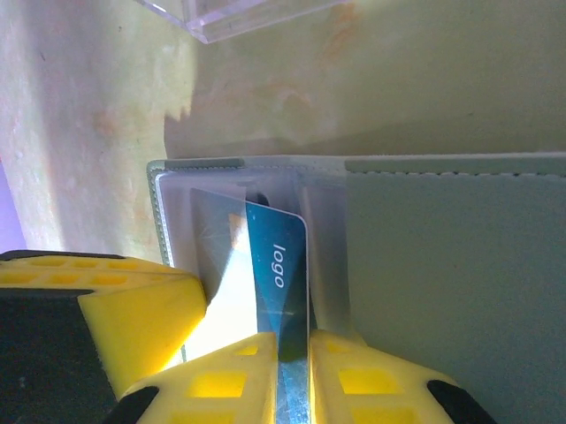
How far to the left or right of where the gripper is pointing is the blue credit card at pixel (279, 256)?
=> left by 0.3 centimetres
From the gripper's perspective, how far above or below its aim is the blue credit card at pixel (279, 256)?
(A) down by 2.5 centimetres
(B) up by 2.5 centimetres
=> (B) up by 2.5 centimetres
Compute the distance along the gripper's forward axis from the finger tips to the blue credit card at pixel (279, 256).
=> 0.7 centimetres
